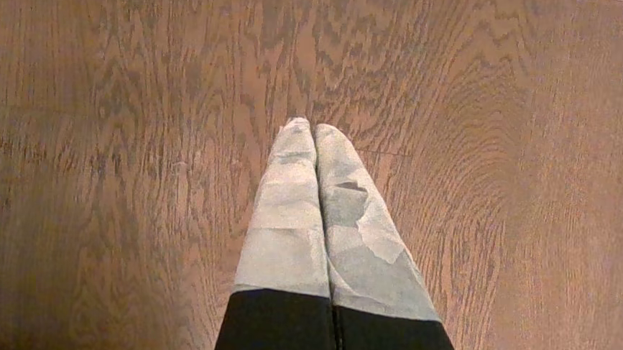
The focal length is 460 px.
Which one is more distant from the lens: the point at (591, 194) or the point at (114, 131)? point at (591, 194)
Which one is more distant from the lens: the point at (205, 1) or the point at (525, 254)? point at (525, 254)
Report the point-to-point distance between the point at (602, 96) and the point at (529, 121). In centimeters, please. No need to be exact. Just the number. 10
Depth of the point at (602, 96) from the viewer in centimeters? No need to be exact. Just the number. 63
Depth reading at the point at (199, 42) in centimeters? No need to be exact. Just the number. 55
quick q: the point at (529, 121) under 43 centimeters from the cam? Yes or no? No
